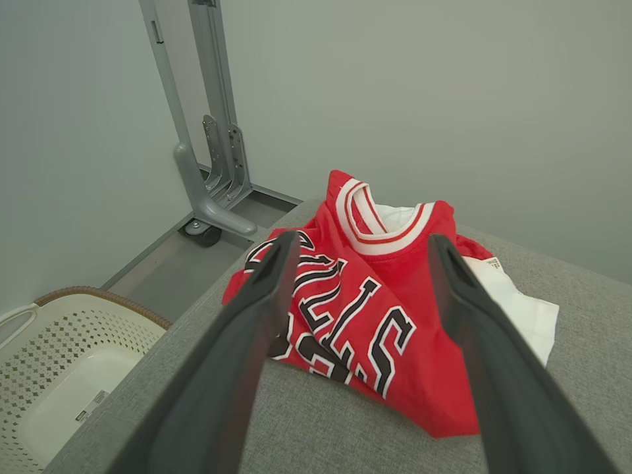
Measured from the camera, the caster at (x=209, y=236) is 762 millimeters away.
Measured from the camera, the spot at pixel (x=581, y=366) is 218 millimeters away.
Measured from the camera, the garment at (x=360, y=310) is 195 millimeters away.
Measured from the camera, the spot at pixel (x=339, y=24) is 416 millimeters away.
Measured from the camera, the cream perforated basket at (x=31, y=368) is 491 millimeters away.
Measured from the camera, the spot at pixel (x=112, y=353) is 584 millimeters away.
